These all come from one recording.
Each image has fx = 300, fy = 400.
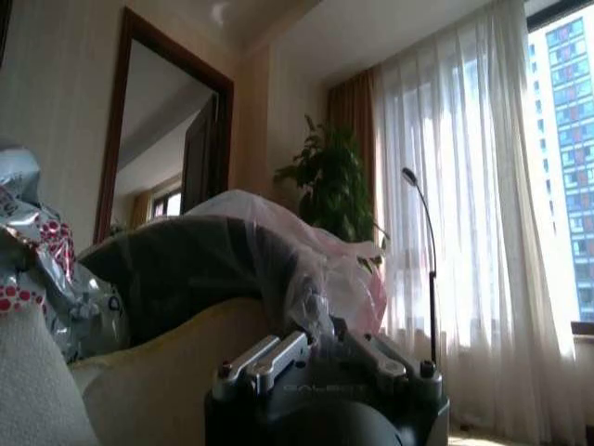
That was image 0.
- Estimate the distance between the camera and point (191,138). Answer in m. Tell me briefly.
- Around 2.86 m.
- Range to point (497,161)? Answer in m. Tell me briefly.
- It's roughly 2.18 m from the lens.
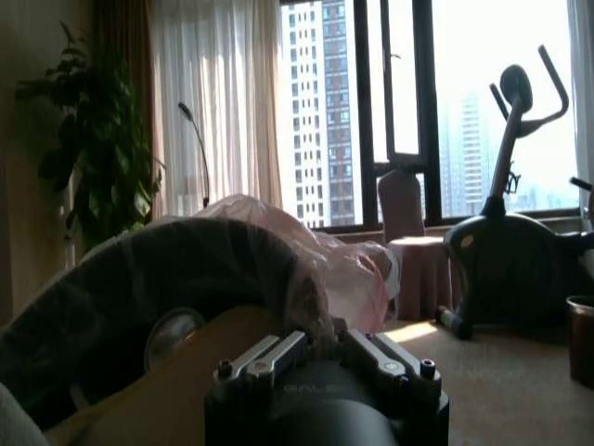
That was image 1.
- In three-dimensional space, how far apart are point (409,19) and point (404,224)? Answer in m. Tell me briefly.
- They're about 1.49 m apart.
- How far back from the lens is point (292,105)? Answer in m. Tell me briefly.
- The depth is 2.98 m.
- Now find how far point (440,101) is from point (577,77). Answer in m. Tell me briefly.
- Around 1.13 m.
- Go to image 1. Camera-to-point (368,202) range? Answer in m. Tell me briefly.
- About 2.92 m.
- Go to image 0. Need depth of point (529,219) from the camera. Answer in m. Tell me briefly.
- Its depth is about 2.00 m.
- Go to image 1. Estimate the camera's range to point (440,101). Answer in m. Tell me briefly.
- About 2.87 m from the camera.
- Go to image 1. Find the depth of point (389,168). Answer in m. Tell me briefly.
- 2.92 m from the camera.
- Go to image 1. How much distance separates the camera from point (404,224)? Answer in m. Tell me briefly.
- Around 2.64 m.
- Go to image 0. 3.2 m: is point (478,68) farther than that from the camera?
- no
